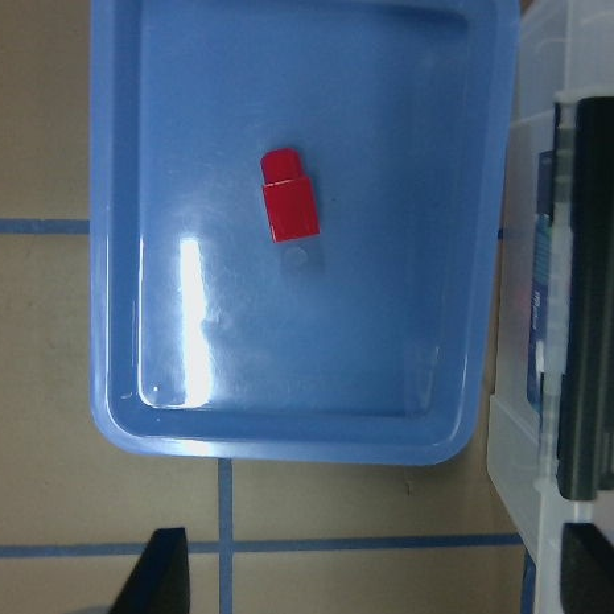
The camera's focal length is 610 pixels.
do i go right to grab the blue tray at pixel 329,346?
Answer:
No
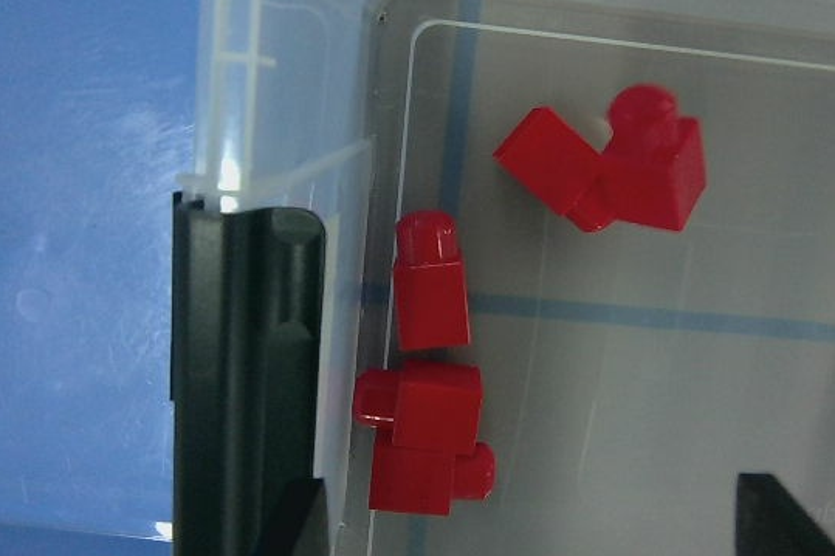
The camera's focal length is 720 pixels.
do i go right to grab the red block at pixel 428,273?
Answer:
No
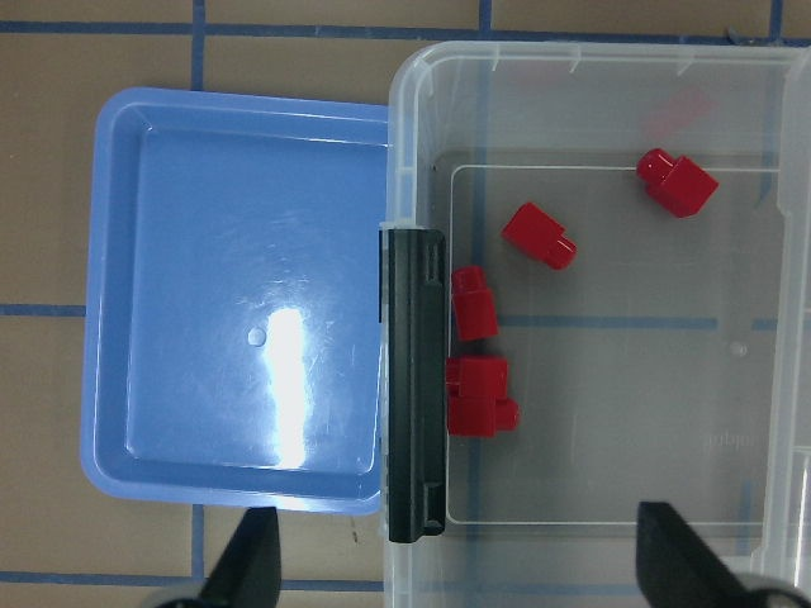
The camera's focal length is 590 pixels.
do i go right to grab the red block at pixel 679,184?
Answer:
Yes
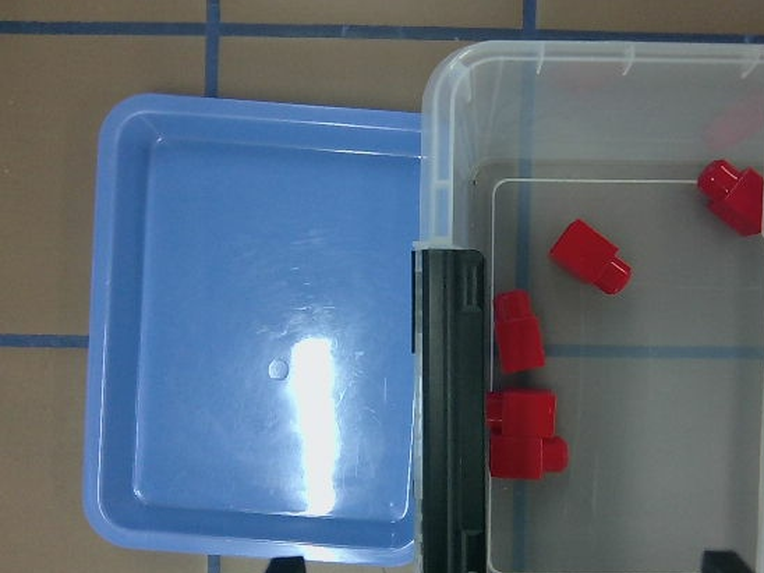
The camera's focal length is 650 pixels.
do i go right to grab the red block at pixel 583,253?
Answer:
Yes
